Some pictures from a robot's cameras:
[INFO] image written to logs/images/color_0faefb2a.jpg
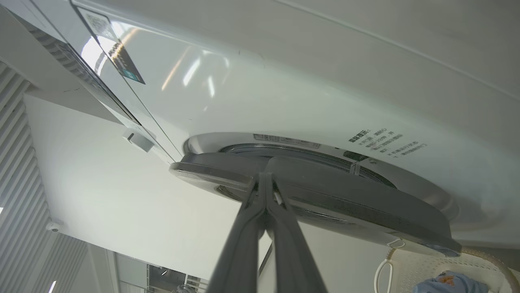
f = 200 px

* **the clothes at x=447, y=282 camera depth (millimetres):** 381
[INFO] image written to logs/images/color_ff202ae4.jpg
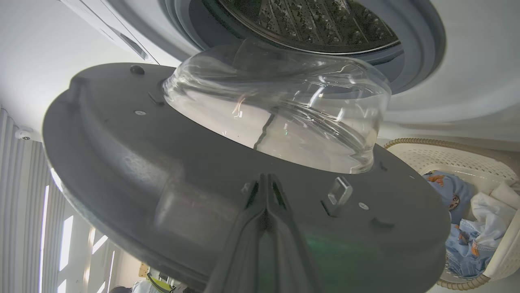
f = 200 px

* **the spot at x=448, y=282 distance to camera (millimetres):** 289
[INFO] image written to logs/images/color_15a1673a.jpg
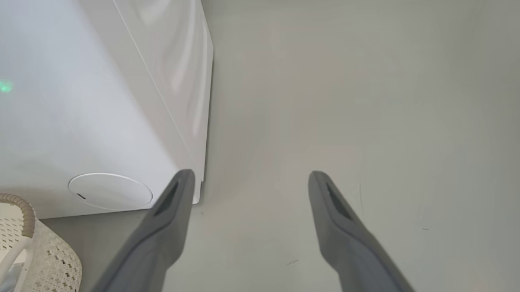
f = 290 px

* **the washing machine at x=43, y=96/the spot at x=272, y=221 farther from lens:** spot at x=272, y=221
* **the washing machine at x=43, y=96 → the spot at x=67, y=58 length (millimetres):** 56
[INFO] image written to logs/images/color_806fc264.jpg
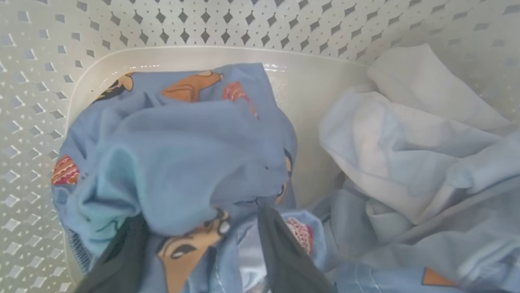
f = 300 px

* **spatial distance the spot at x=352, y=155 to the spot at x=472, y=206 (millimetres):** 51
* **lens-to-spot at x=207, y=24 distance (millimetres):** 163
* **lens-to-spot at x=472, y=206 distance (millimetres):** 118
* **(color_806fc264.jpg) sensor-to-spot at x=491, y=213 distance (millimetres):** 112
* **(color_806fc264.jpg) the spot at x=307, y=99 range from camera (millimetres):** 191
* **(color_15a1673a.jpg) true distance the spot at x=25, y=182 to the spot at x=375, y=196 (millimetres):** 457
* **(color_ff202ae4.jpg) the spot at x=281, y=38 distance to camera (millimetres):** 419
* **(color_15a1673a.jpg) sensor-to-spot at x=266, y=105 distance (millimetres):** 541
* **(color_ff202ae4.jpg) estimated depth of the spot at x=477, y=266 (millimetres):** 289
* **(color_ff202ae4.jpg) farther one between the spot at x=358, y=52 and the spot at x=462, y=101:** spot at x=358, y=52
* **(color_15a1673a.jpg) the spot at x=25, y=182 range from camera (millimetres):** 346
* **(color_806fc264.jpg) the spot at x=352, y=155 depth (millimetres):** 152
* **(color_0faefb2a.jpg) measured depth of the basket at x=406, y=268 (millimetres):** 487
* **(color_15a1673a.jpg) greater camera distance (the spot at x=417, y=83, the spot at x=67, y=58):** spot at x=417, y=83
